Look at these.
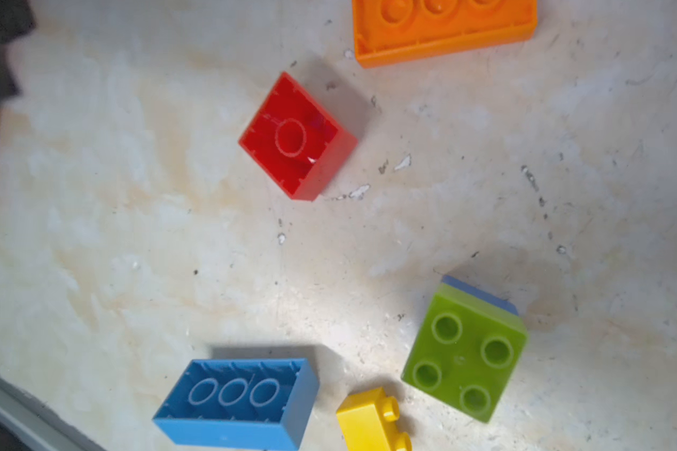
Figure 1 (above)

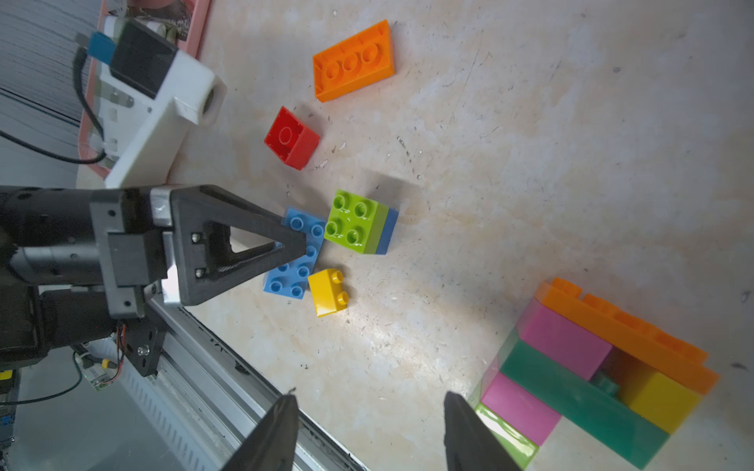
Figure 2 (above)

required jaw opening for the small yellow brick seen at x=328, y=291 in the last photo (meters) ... 0.024
